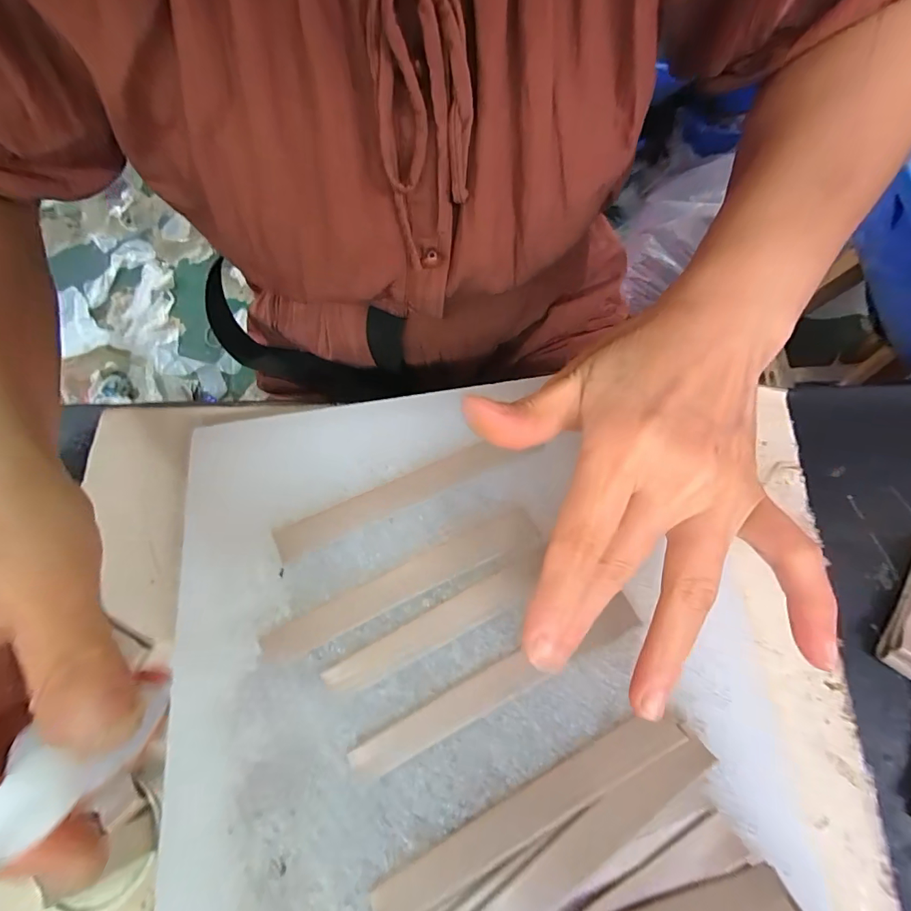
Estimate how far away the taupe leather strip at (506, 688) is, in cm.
18.3
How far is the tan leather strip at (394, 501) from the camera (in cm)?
21.2
